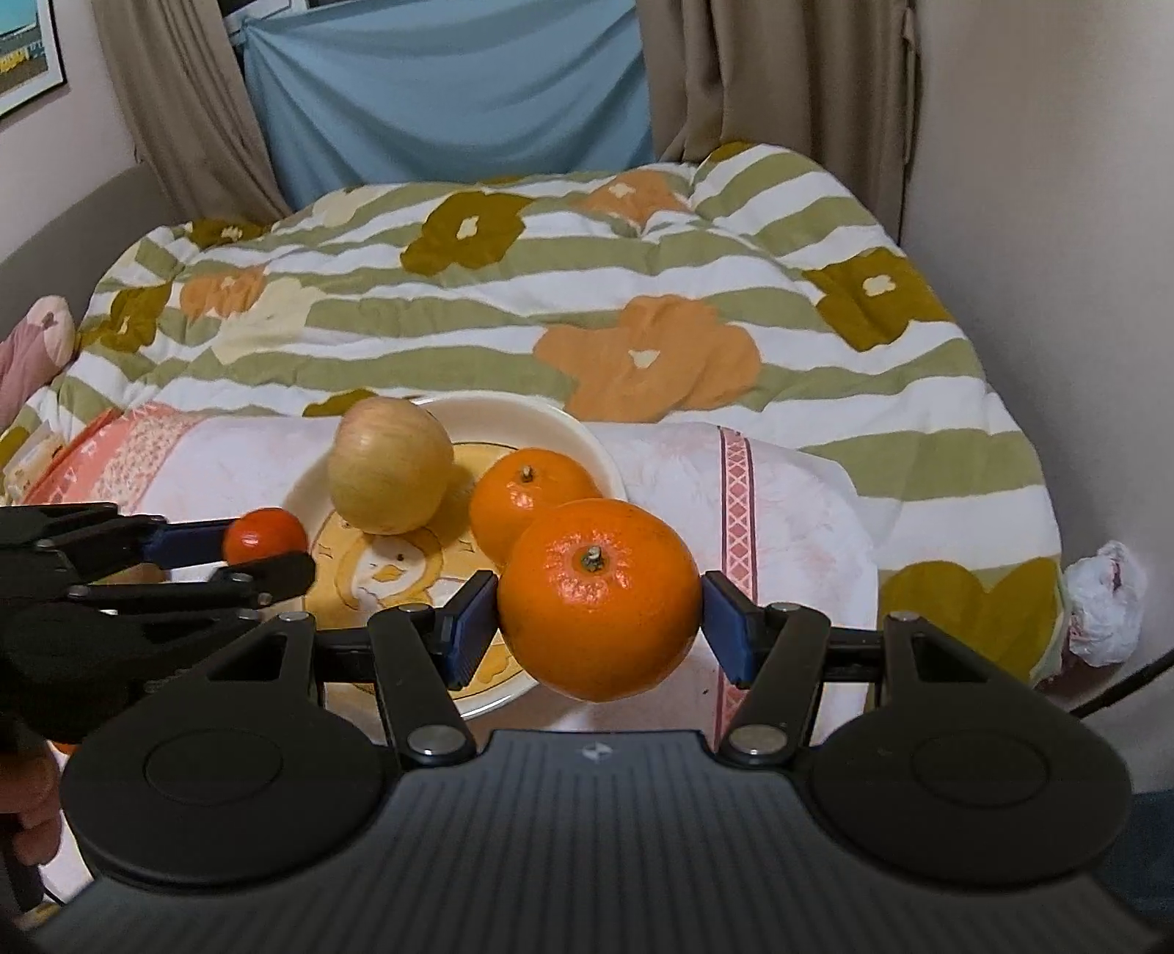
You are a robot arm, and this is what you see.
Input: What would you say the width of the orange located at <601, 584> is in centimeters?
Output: 4.8 cm.
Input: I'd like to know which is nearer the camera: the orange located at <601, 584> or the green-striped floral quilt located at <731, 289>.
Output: The orange.
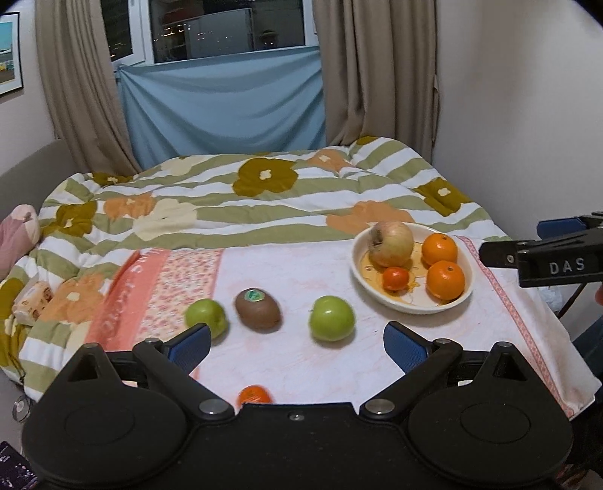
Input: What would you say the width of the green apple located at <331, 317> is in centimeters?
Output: 5.3 cm.
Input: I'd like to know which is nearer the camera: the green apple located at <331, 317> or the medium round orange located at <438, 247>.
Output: The green apple.
